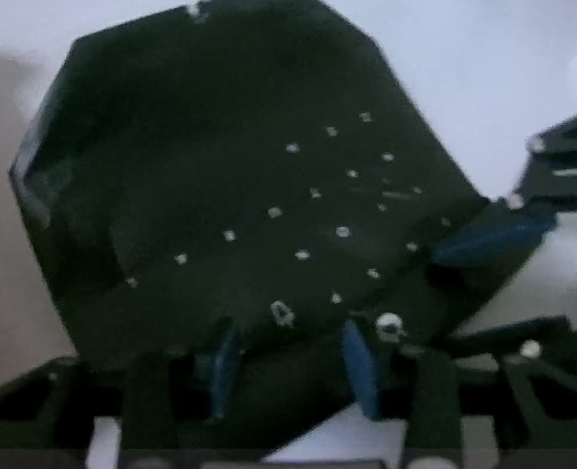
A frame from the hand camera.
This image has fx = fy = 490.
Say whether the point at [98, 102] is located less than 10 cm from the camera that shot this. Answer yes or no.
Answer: No.
